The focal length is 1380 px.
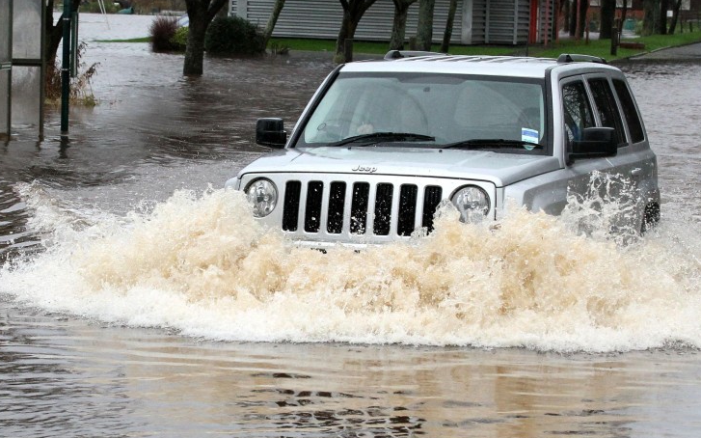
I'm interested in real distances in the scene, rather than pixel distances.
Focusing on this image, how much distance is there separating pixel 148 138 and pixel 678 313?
528 inches

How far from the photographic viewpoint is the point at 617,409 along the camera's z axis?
20.7 feet

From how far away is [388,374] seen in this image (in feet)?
22.7

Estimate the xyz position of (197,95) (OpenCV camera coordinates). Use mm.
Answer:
(-3333, -2672, 30084)

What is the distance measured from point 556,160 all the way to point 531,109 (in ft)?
1.60

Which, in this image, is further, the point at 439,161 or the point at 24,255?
the point at 24,255

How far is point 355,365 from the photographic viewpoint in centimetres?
715

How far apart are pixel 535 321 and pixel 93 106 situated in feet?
62.8

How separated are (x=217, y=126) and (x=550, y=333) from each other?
16033 mm

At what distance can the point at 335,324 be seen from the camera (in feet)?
25.8

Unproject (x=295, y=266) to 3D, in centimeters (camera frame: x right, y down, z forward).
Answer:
(-33, 28, 826)

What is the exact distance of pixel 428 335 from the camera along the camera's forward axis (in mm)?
7762

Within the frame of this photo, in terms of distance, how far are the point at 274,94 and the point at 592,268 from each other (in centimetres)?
2366

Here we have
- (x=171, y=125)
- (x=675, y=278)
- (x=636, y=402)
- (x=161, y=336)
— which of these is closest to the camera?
(x=636, y=402)

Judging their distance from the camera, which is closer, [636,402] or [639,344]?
[636,402]

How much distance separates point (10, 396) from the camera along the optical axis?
637cm

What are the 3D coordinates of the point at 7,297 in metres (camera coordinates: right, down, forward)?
(-2.27, 0.52, 9.13)

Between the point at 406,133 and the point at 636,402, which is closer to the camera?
the point at 636,402

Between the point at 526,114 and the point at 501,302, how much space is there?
5.38 feet

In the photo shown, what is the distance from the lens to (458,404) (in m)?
6.32

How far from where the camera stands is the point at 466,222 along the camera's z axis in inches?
316

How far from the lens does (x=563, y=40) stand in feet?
230

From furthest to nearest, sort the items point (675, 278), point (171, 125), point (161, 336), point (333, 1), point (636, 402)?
point (333, 1) > point (171, 125) > point (675, 278) > point (161, 336) > point (636, 402)
